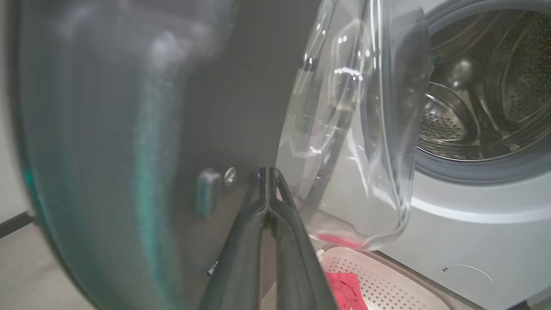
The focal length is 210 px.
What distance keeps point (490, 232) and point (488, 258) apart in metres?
0.074

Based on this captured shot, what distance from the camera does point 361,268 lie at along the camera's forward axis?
48.3 centimetres

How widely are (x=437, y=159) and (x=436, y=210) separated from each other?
123mm

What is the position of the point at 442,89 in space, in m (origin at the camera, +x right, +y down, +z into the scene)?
(0.489, -0.172, 0.610)

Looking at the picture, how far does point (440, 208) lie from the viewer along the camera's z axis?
1.506 ft

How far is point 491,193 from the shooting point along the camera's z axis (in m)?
0.391

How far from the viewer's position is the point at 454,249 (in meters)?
0.465

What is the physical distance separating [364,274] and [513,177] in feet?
1.142

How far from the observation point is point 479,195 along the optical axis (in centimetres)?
40.6

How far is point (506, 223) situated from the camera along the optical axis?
1.247ft

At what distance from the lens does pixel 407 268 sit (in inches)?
22.30

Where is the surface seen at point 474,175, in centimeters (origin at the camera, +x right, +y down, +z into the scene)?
(38.6, 5.3, 39.9)

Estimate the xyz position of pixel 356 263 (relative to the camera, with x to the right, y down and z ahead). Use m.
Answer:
(0.185, 0.267, 0.485)

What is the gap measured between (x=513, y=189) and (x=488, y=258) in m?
0.173

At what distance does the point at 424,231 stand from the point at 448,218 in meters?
0.069

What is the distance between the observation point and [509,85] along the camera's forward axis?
1.702ft

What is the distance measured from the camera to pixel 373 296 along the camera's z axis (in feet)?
1.600

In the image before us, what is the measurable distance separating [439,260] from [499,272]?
0.369ft

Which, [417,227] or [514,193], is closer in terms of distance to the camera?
[514,193]
